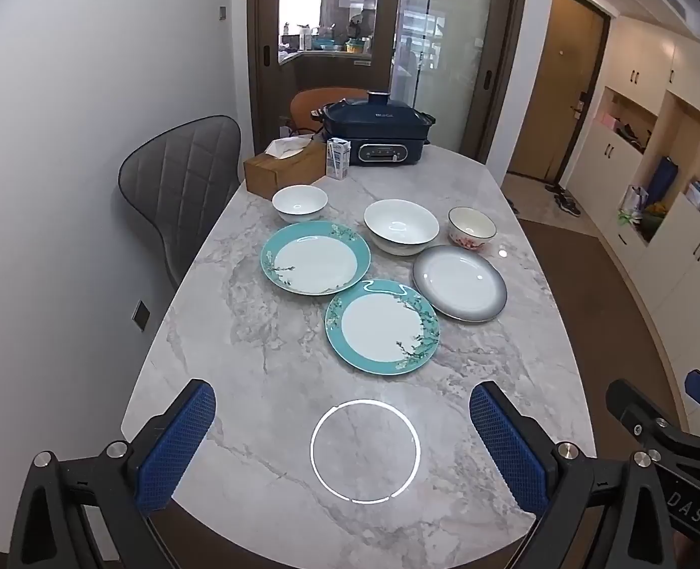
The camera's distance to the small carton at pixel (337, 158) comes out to 79.6 cm.
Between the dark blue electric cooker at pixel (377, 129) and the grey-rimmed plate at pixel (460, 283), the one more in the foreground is the grey-rimmed plate.
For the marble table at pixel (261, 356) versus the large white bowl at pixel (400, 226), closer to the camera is the marble table.
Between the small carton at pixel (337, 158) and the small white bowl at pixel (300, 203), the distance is 20.0 cm.
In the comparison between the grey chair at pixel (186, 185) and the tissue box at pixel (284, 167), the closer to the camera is the tissue box.
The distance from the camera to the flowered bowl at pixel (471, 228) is 70.8 cm.
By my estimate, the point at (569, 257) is 198.8 cm from the camera.
